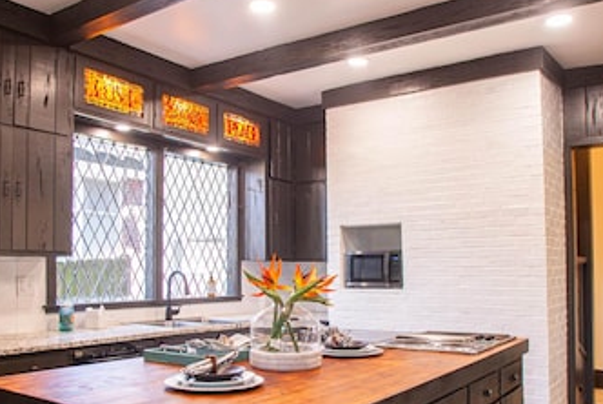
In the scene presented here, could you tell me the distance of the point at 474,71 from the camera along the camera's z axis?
177 inches

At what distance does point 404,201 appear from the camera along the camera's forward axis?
15.6ft

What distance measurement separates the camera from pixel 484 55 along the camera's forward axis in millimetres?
4436

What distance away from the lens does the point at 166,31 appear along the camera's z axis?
3.94 meters

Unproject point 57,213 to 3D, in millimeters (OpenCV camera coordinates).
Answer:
(-1553, 80, 3593)

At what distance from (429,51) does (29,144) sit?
283 centimetres

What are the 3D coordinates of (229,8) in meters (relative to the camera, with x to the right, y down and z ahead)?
(-0.44, -1.17, 3.59)

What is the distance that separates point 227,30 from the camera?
3.93 metres

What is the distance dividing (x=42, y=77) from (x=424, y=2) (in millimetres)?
2388

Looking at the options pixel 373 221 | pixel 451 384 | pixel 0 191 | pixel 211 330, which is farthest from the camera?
pixel 373 221

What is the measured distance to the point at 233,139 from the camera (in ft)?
16.8

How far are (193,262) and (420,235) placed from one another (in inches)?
77.0

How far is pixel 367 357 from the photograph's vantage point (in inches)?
99.0

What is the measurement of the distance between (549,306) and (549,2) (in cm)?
207

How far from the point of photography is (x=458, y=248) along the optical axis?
447cm

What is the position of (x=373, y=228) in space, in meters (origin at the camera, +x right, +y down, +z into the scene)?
(0.61, 0.24, 5.01)

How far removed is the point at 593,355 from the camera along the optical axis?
5.56 metres

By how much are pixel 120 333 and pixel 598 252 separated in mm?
5060

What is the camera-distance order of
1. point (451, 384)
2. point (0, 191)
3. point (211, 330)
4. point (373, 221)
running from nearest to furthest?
1. point (451, 384)
2. point (0, 191)
3. point (211, 330)
4. point (373, 221)

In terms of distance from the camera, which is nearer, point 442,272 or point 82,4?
point 82,4

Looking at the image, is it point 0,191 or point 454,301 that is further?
point 454,301

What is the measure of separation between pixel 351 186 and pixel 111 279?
2.15m

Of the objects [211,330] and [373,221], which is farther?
[373,221]
